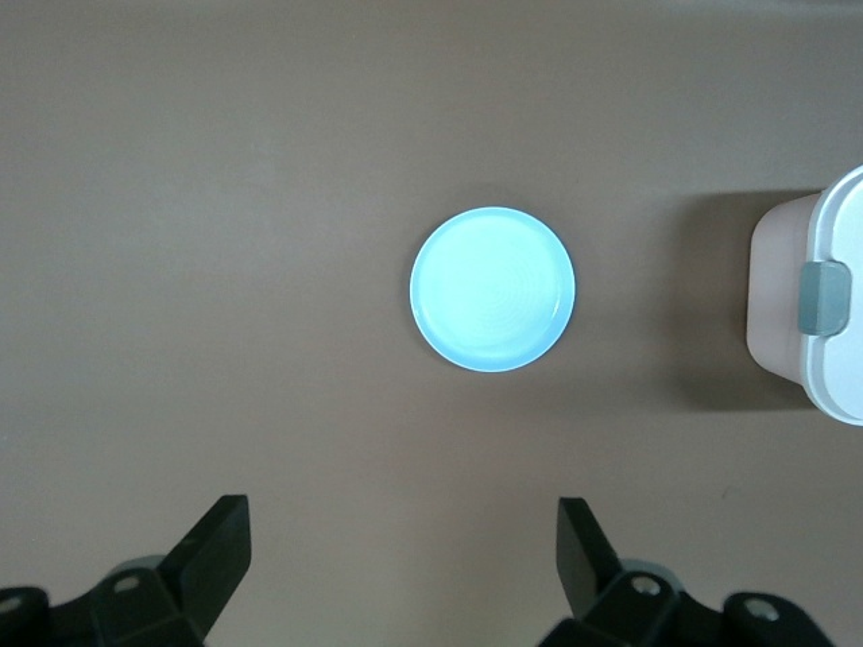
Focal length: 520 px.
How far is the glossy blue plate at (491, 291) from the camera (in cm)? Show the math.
Physical size ≈ 18.6 cm
Edge pixels: (492, 206), (492, 371)
Size in pixels = 371 - 206 = 165 px
Distance from the camera = focal length · physical size / size in pixels = 520 · 18.6 / 165 = 58.6 cm
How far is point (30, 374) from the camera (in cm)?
61.3
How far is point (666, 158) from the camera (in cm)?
58.9
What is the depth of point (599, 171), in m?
0.591
